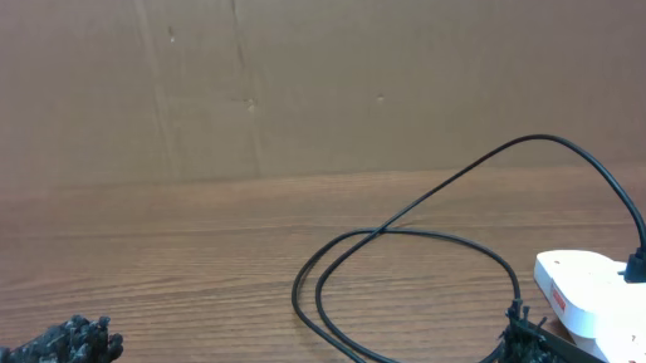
the socket located at x=607, y=299 distance from lens (cm) = 26.7
the socket located at x=607, y=299 left/right of gripper = right
